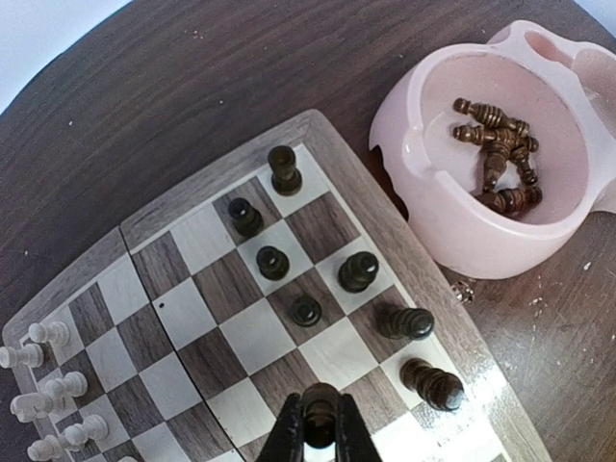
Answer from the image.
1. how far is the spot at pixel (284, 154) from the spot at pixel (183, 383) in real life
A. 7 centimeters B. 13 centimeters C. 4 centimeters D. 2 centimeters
B
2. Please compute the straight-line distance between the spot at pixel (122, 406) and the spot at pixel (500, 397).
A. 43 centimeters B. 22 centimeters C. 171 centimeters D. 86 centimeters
B
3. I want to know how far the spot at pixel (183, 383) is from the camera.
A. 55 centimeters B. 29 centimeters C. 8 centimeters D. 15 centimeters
D
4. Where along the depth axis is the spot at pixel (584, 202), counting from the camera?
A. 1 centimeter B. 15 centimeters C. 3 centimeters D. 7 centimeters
B
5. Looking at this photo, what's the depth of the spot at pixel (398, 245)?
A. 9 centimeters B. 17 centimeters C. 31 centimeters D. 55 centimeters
B
